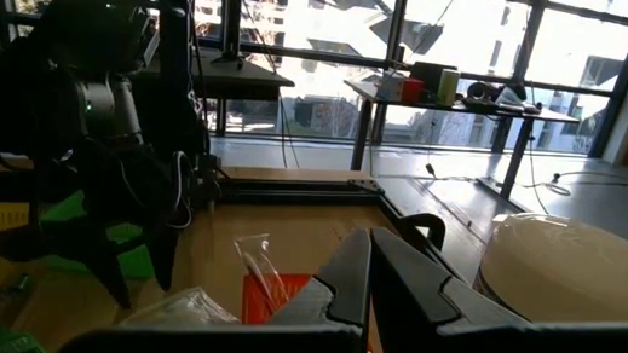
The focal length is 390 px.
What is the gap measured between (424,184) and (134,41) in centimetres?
312.2

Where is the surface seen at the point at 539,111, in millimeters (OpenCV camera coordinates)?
(1596, -458, 2663)

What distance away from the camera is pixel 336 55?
3527mm

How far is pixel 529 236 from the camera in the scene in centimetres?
22.7

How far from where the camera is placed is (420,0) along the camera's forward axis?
11.442 ft

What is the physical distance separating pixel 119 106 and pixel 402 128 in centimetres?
364.5

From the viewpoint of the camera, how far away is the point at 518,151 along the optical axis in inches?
117.51

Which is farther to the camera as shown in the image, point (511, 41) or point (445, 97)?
point (511, 41)

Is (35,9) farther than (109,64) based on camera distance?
Yes

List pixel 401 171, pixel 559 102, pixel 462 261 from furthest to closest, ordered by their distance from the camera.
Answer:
pixel 559 102
pixel 401 171
pixel 462 261

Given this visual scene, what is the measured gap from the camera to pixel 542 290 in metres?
0.199

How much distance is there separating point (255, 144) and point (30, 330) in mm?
3156

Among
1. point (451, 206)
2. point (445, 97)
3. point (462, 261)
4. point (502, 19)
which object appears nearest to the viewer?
point (462, 261)

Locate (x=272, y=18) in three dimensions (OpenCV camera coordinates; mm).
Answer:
(-347, -1351, 3348)

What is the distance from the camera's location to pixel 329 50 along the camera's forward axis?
3506 millimetres

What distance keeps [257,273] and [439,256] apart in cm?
30.1

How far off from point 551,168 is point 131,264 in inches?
178.03

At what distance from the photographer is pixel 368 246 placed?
8.9 centimetres

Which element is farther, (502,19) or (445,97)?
(502,19)

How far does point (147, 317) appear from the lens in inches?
15.97

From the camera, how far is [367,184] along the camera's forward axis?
80.1cm

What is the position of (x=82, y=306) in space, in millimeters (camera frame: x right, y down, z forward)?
(-242, 137, 423)

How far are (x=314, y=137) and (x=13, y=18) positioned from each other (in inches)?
95.80
